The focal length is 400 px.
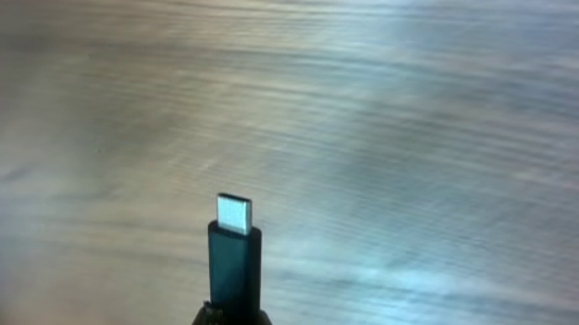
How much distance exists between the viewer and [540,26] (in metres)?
0.153

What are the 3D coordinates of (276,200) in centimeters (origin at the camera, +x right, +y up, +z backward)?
(-0.7, -2.0, -20.5)

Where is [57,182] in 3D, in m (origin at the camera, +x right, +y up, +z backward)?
(-0.156, -0.013, -0.253)

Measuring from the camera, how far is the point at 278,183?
0.202 metres

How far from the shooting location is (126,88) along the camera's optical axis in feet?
0.700

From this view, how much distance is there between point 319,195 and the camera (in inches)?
7.78

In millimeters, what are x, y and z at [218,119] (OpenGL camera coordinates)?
(-36, 22, -202)

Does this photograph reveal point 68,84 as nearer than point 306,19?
No

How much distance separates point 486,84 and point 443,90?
1.5 cm

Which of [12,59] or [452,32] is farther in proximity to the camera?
[12,59]

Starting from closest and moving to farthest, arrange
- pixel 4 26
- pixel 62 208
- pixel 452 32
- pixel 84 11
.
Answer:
pixel 452 32 < pixel 84 11 < pixel 4 26 < pixel 62 208

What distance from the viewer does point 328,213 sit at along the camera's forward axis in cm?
19.9

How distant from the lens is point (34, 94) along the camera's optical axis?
9.29 inches

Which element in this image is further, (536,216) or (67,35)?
(67,35)

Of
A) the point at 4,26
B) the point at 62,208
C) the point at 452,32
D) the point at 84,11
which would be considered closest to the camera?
the point at 452,32

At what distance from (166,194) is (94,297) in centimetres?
11.9

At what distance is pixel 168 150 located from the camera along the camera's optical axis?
8.54 inches

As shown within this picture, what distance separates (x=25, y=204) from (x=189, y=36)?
187 mm

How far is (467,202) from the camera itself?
17.8 cm

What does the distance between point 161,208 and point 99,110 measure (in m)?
0.067

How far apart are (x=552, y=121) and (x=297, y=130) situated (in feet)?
0.322

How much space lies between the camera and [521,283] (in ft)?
0.593

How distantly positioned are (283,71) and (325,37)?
0.023 metres
